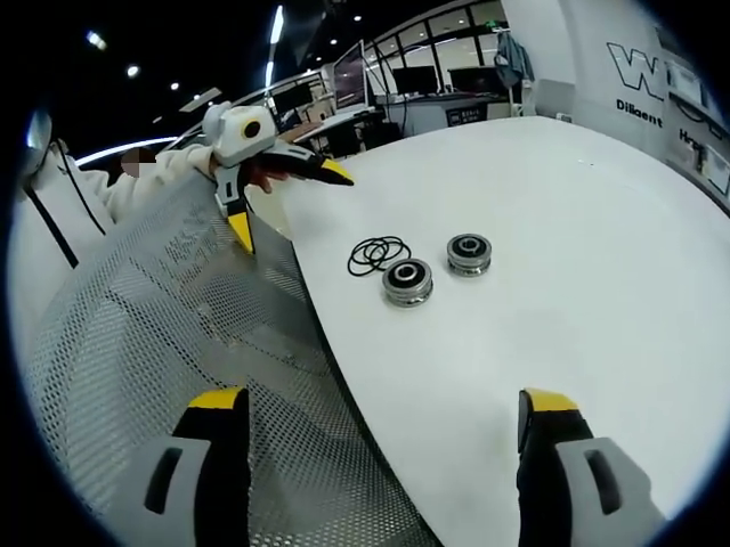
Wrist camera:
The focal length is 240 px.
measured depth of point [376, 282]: 232 mm
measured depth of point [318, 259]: 287 mm
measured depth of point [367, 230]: 301 mm
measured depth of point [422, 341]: 174 mm
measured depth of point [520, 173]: 330 mm
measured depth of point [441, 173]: 382 mm
